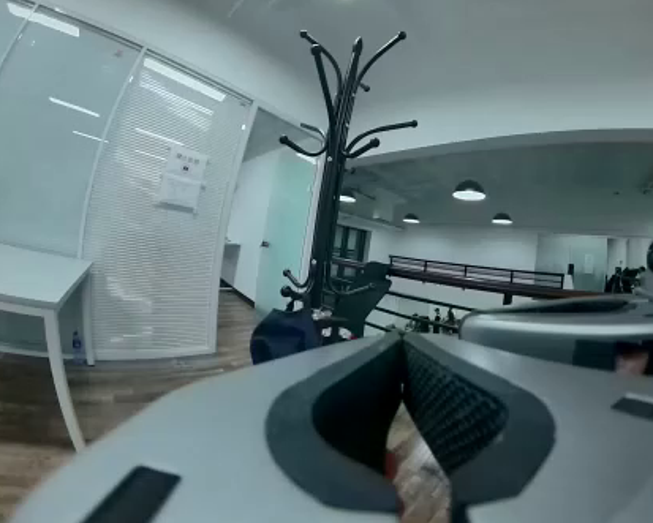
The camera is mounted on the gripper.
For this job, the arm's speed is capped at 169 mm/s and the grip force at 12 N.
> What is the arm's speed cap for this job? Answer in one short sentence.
The arm's speed is capped at 169 mm/s.
> How far off is the surface at (598, 94) from whoever took this picture? No need to be exact. Tell me briefly.
About 2 ft from the camera.
> which is deeper the surface at (492, 357) or the coat stand at (335, 165)
Answer in a sentence.
It would be the coat stand at (335, 165).
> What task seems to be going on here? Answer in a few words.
No clear task is visible
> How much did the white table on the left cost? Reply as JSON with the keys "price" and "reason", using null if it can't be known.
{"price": null, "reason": "The photo does not show what the table cost."}
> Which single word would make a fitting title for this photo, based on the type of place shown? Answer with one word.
Office
